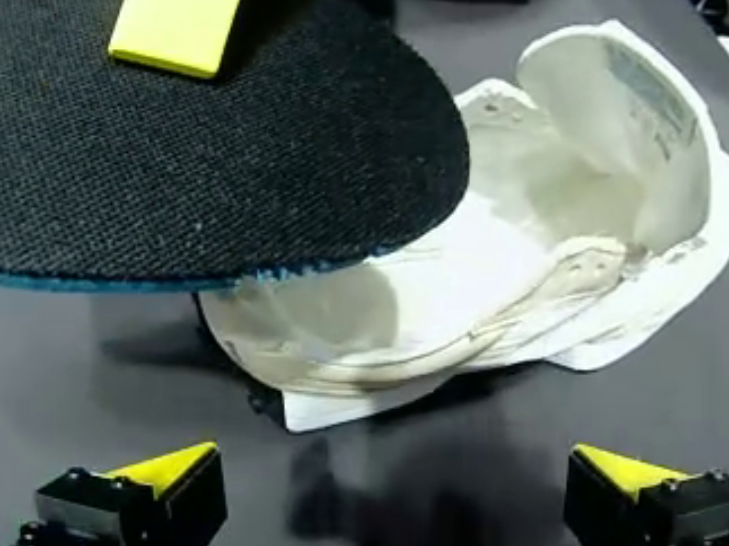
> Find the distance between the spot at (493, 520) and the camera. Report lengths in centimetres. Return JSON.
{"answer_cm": 20.3}
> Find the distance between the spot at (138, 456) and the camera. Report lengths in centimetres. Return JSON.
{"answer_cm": 22.1}
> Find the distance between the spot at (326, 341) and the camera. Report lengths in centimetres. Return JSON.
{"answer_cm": 14.9}
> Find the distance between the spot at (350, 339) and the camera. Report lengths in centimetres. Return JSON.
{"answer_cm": 15.3}
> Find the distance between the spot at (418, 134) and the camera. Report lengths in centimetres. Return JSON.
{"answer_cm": 10.6}
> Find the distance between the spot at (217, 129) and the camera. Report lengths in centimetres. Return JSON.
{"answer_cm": 7.9}
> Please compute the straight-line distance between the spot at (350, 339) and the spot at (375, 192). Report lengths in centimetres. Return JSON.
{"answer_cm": 7.1}
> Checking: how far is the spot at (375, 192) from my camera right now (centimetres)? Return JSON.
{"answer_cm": 9.3}
